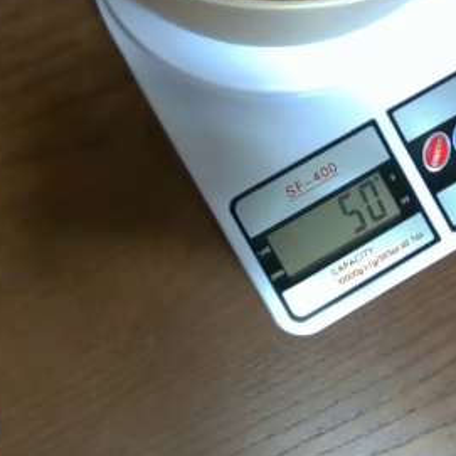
To push the display out of the shot without it ever being centred, should the camera turn left or right? -> Left
Pulling the scale at [369, 142] toward the side edge of the photo it's farthest from: right or left? -> Left
